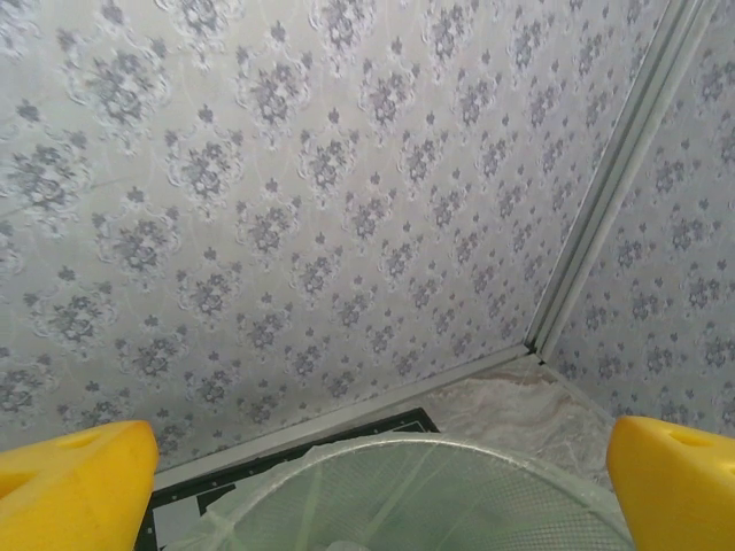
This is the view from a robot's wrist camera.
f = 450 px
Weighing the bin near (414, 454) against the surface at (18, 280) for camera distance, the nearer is the bin near (414, 454).
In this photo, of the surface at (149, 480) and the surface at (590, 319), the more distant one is the surface at (590, 319).
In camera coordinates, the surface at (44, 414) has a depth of 42.1 centimetres.
